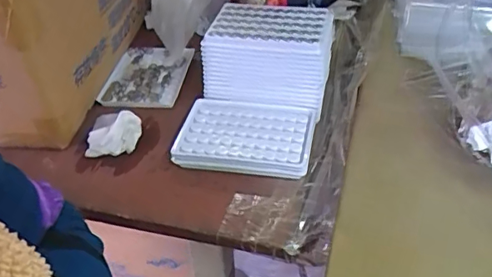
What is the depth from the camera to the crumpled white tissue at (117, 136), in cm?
52.9
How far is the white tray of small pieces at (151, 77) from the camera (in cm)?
63.5
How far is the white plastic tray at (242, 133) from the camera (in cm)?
52.2
